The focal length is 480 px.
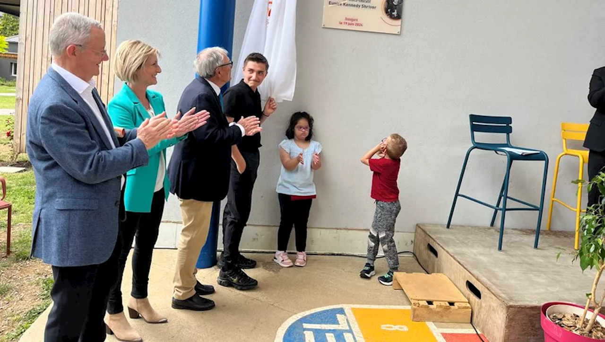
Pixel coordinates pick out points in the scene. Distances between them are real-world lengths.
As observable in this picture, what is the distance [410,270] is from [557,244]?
1229 mm

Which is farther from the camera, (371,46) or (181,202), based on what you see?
(371,46)

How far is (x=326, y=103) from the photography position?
4.15m

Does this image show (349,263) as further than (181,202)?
Yes

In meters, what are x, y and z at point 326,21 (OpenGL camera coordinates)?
(0.20, 1.25, -4.05)

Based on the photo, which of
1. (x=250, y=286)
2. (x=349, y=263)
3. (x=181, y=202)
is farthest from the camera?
(x=349, y=263)

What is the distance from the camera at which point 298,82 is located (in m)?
4.11

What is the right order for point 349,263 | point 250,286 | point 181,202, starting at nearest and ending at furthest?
point 181,202
point 250,286
point 349,263

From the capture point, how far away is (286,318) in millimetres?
2967

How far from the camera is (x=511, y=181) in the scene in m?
4.42

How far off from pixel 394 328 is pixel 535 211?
7.61ft

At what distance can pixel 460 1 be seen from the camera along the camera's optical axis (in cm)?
415

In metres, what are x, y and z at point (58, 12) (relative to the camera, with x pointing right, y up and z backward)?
(-3.08, 2.01, -6.12)

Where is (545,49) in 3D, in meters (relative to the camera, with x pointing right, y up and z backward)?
(2.16, 1.08, -4.29)

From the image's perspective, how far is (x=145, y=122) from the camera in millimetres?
1916

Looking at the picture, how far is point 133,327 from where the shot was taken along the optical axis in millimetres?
2707

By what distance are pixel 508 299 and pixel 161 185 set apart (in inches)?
79.1

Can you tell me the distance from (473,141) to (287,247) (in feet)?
5.92

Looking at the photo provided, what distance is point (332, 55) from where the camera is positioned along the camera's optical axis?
4.11 metres

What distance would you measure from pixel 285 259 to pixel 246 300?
0.76 meters

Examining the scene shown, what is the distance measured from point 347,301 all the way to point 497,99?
2.33m

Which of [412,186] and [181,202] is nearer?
[181,202]

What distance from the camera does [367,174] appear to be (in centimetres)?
425
